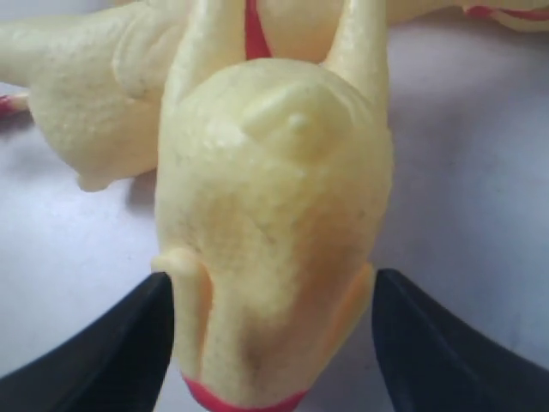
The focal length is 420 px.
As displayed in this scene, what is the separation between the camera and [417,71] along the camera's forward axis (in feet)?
0.760

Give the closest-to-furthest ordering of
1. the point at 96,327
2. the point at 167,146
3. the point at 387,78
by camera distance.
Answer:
the point at 96,327
the point at 167,146
the point at 387,78

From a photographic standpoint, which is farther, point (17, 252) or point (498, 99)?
point (17, 252)

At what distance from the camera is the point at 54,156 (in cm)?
27.2

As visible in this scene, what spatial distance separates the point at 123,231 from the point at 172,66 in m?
0.119

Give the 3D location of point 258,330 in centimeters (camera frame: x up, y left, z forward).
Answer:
(-4.4, 0.5, 13.2)

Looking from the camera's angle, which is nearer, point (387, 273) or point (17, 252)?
point (387, 273)

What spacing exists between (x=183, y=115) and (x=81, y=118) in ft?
0.260

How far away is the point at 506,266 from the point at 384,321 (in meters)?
0.109

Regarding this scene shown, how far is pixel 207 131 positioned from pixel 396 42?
0.540ft

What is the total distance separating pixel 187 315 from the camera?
0.486 feet

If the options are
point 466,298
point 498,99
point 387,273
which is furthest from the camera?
point 498,99

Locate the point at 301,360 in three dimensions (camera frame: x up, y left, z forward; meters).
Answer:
(-0.056, -0.009, 0.139)

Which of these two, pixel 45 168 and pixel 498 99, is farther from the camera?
pixel 45 168

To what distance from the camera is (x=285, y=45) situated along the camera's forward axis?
18.0 cm

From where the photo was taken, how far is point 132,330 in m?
0.087

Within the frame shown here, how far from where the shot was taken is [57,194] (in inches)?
10.24

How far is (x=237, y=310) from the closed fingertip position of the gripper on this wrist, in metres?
0.020

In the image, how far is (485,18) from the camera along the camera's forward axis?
234 mm

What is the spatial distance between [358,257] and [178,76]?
8.6 cm

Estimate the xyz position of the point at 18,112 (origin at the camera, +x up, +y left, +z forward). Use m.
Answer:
(0.052, 0.174, 0.291)

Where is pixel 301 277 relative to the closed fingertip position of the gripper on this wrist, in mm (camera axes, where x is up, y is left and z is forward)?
(6, -9, 1)

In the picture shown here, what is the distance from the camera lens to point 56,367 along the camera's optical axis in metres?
0.073

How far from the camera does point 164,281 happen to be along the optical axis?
0.108 metres

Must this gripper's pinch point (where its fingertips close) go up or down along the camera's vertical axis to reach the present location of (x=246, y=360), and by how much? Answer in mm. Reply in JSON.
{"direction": "down", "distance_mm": 24}

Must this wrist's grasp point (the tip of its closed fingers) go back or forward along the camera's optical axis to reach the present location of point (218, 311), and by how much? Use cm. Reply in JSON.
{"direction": "forward", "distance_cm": 2.1}

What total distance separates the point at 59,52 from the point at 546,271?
0.745 feet
